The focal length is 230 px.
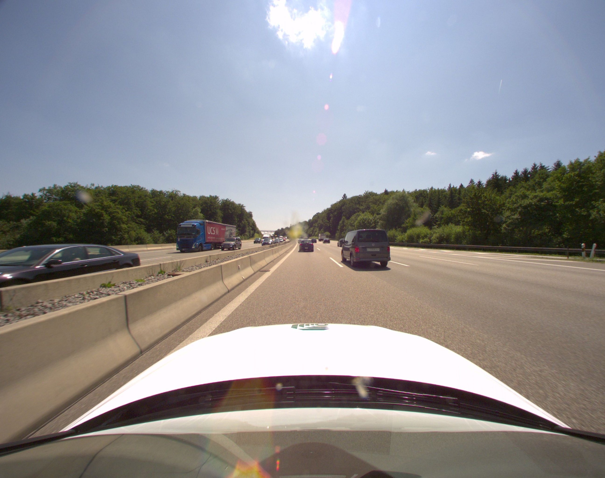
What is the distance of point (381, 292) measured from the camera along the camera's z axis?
6322 mm

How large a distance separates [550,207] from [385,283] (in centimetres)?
3304

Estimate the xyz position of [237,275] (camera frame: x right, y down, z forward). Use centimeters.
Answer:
(-239, 129, 778)

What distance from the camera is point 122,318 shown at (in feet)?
9.61

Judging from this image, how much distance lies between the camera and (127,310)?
9.96ft

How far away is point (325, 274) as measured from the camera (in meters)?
9.65

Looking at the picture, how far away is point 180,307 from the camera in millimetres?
4285

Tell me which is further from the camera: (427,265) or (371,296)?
(427,265)

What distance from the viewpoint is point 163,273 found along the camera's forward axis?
22.3ft

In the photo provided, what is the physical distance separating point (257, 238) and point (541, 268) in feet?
220

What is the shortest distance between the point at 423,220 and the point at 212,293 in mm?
73275

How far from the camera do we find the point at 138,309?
3260 millimetres

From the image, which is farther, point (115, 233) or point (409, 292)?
point (115, 233)

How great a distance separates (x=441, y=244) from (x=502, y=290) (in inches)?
1320

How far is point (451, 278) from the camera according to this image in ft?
27.3

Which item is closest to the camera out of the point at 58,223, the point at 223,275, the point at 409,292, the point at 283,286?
the point at 409,292

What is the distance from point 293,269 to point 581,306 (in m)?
9.38

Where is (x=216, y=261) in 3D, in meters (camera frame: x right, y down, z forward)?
(-4.13, 1.05, 10.32)

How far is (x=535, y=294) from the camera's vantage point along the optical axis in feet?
19.1

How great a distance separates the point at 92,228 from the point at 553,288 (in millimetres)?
94565

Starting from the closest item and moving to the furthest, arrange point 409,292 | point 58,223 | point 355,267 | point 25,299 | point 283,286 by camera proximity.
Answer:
1. point 25,299
2. point 409,292
3. point 283,286
4. point 355,267
5. point 58,223

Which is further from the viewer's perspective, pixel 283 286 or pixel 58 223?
pixel 58 223

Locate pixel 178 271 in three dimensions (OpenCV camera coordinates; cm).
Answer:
(-415, 108, 731)
